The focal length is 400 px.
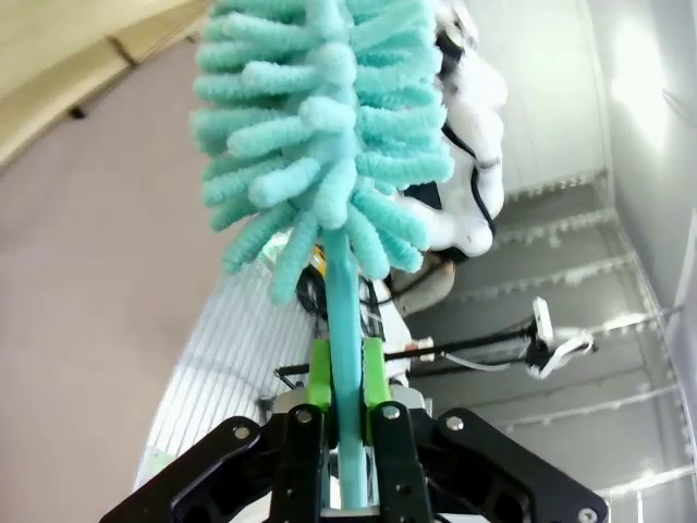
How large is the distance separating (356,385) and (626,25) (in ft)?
10.10

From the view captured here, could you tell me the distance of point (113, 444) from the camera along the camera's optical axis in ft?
1.50

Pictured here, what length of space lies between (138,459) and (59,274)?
0.29 metres

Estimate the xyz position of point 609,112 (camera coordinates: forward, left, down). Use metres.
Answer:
(2.914, -2.403, -1.434)

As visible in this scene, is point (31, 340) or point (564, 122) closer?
point (31, 340)

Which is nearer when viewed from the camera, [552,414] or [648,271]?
[552,414]

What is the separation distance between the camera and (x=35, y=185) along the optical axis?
41.9cm

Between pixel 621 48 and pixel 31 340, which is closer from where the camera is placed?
pixel 31 340

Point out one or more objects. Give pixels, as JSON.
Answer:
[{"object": "duster", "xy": [328, 131]}]

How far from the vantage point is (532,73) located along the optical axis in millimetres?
2990

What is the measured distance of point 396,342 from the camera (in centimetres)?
157.3

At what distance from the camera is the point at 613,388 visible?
7.416ft

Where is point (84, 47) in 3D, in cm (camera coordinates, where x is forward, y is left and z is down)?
(35.4, 32.7, -27.1)

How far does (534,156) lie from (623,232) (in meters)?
1.19

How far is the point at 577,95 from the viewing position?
9.877 ft

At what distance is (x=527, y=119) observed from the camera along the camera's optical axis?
334.1 centimetres

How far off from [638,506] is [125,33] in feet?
10.10

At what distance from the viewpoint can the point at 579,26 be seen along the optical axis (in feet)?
8.26
